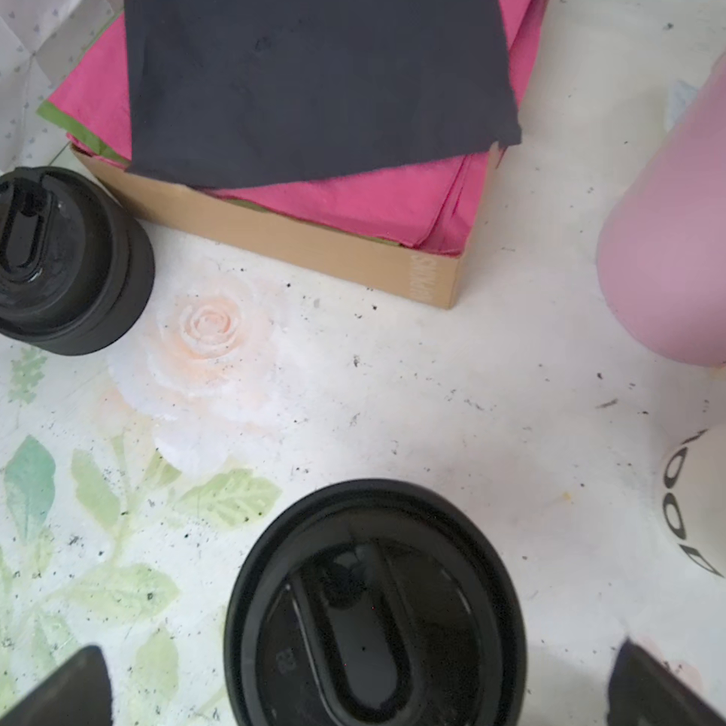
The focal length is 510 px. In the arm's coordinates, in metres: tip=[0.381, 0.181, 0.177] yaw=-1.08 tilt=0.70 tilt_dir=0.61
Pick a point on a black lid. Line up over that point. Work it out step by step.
Black lid: at (375, 622)
Going straight down, the gripper lands at: (377, 617)
Offset right in the picture ≈ -0.001 m
Offset up in the picture ≈ 0.000 m
Picture right, in the arm's axes = (cos(yaw), sin(yaw)) = (cos(-1.08), sin(-1.08)) = (0.471, -0.882)
Picture up, in the arm's axes = (-sin(yaw), cos(yaw)) = (0.882, 0.471)
Move = offset right · picture right + offset up · picture up = -0.001 · (0.471, -0.882) + 0.000 · (0.882, 0.471) = (0.000, 0.001) m
New position = tip + move = (0.381, 0.181) + (0.000, 0.001) = (0.381, 0.182) m
Length of the move = √(0.000² + 0.001²) = 0.001 m
Lined up before the move (within 0.02 m)? 0.001 < 0.02, so yes
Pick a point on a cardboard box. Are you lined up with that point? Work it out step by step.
Cardboard box: at (380, 265)
Going straight down, the gripper lands at: (377, 617)
Offset right in the picture ≈ -0.004 m
Offset up in the picture ≈ 0.136 m
Picture right, in the arm's axes = (cos(yaw), sin(yaw)) = (cos(-1.08), sin(-1.08)) = (0.471, -0.882)
Picture up, in the arm's axes = (-sin(yaw), cos(yaw)) = (0.882, 0.471)
Move = offset right · picture right + offset up · picture up = -0.004 · (0.471, -0.882) + 0.136 · (0.882, 0.471) = (0.118, 0.068) m
New position = tip + move = (0.381, 0.181) + (0.118, 0.068) = (0.499, 0.249) m
Length of the move = √(0.118² + 0.068²) = 0.136 m
Lined up (within 0.02 m)? 0.136 ≥ 0.02, so no
